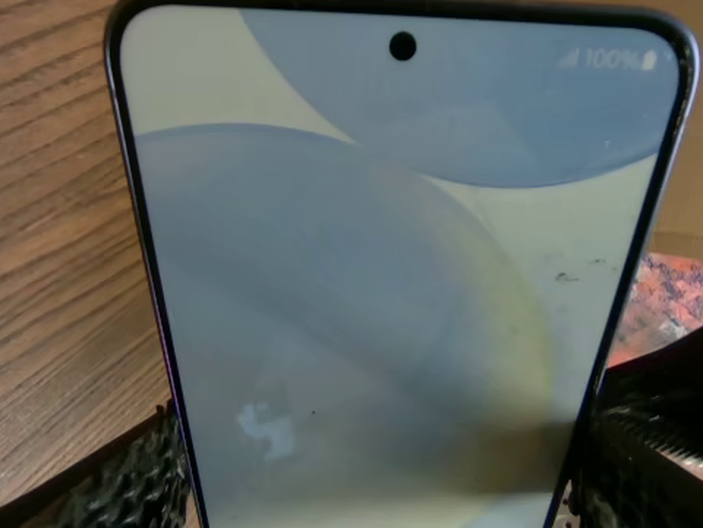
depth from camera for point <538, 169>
6.4 centimetres
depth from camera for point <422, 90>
6.1 centimetres
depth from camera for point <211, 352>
8.0 centimetres
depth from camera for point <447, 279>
7.2 centimetres
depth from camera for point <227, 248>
7.2 centimetres
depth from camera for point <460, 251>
7.0 centimetres
